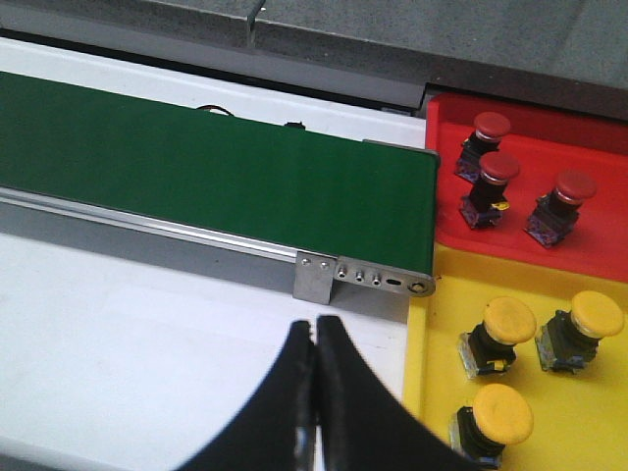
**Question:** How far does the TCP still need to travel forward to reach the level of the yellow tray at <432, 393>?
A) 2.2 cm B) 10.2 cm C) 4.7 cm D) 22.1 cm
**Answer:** D

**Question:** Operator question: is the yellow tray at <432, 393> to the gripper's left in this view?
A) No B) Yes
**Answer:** A

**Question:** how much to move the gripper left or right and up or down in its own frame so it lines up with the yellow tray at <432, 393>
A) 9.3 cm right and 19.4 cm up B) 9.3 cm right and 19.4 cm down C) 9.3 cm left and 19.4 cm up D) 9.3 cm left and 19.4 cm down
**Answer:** B

